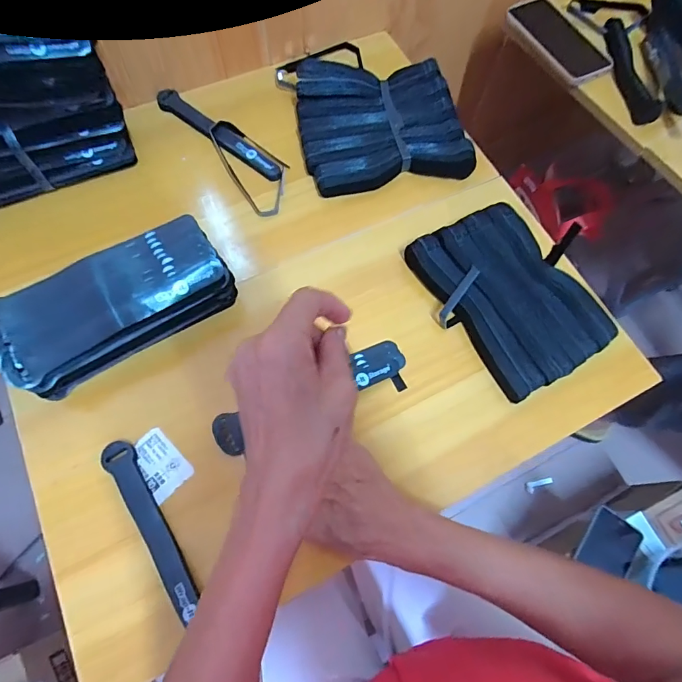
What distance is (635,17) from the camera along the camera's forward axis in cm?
64.5

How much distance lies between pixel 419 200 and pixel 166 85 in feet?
1.183

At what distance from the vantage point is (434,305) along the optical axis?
463 millimetres

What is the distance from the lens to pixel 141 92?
0.537m

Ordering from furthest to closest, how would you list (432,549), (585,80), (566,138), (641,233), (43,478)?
(641,233), (566,138), (585,80), (43,478), (432,549)

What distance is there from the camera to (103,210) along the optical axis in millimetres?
497

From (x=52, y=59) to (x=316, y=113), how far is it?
0.909ft

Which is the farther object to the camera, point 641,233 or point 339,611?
point 641,233

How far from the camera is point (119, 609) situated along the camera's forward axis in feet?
1.152

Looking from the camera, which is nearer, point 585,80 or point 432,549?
point 432,549

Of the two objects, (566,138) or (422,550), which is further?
(566,138)

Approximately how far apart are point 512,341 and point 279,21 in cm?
51.5

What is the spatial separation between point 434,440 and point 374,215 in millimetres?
284

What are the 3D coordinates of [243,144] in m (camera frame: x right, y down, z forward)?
(-0.120, -0.241, 0.518)

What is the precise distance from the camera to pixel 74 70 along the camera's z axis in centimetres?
40.6

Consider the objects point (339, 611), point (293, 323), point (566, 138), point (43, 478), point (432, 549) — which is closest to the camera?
point (293, 323)

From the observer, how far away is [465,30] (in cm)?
72.9

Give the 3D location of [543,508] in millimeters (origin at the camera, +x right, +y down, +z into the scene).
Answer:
(411, 340, 856)

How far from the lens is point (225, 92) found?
0.563 m

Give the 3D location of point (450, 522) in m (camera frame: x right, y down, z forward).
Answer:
(0.089, 0.148, 0.343)

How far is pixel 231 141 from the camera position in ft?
1.698

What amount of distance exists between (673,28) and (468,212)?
18.58 inches

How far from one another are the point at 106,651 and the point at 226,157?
50.5 centimetres
